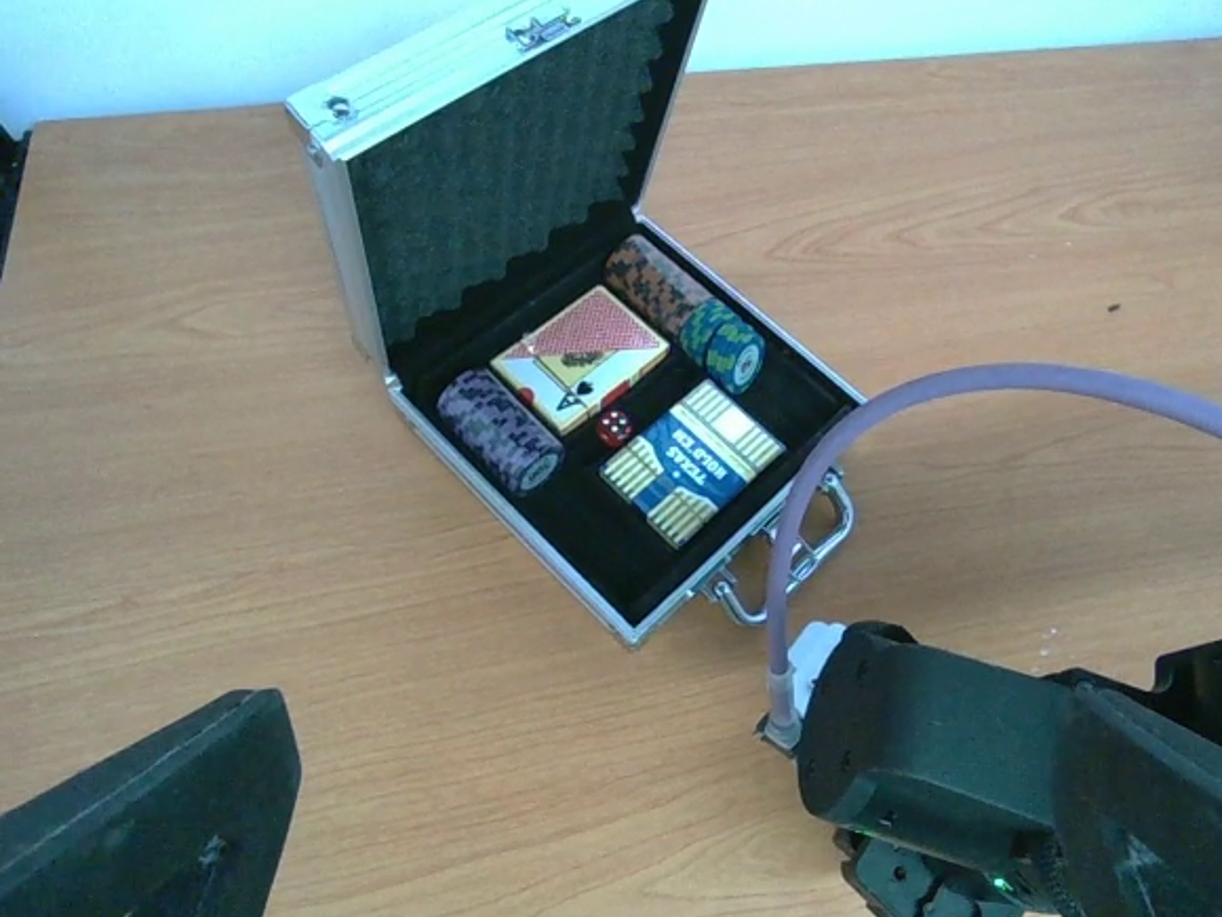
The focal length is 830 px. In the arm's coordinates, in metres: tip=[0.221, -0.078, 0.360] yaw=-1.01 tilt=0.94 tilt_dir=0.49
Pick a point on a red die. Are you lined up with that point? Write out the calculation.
Red die: pixel (614, 426)
Where the gripper would land if it went straight down: (603, 860)
Gap right in the picture ≈ -0.003 m
Gap up in the picture ≈ 0.231 m
Picture right, in the arm's axes = (cos(yaw), sin(yaw)) = (cos(-1.01), sin(-1.01)) = (0.532, -0.847)
Picture up, in the arm's axes = (-sin(yaw), cos(yaw)) = (0.847, 0.532)
Move = gap right × picture right + gap up × picture up = -0.003 × (0.532, -0.847) + 0.231 × (0.847, 0.532) = (0.194, 0.125) m
Target = tip + move = (0.221, -0.078) + (0.194, 0.125) = (0.415, 0.047) m
Distance to move = √(0.194² + 0.125²) = 0.231 m
Lined up (within 0.02 m)? 0.231 ≥ 0.02, so no
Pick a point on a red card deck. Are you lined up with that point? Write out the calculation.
Red card deck: pixel (580, 355)
Where the gripper would land if it went straight down: (603, 860)
Gap right in the picture ≈ -0.025 m
Gap up in the picture ≈ 0.277 m
Picture right, in the arm's axes = (cos(yaw), sin(yaw)) = (cos(-1.01), sin(-1.01)) = (0.532, -0.847)
Picture up, in the arm's axes = (-sin(yaw), cos(yaw)) = (0.847, 0.532)
Move = gap right × picture right + gap up × picture up = -0.025 × (0.532, -0.847) + 0.277 × (0.847, 0.532) = (0.221, 0.169) m
Target = tip + move = (0.221, -0.078) + (0.221, 0.169) = (0.442, 0.091) m
Distance to move = √(0.221² + 0.169²) = 0.278 m
Lined up (within 0.02 m)? 0.278 ≥ 0.02, so no
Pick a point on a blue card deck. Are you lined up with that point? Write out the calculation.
Blue card deck: pixel (690, 460)
Where the gripper would land if it went straight down: (603, 860)
Gap right in the picture ≈ 0.042 m
Gap up in the picture ≈ 0.208 m
Picture right, in the arm's axes = (cos(yaw), sin(yaw)) = (cos(-1.01), sin(-1.01)) = (0.532, -0.847)
Picture up, in the arm's axes = (-sin(yaw), cos(yaw)) = (0.847, 0.532)
Move = gap right × picture right + gap up × picture up = 0.042 × (0.532, -0.847) + 0.208 × (0.847, 0.532) = (0.199, 0.075) m
Target = tip + move = (0.221, -0.078) + (0.199, 0.075) = (0.420, -0.003) m
Distance to move = √(0.199² + 0.075²) = 0.213 m
Lined up (within 0.02 m)? 0.213 ≥ 0.02, so no
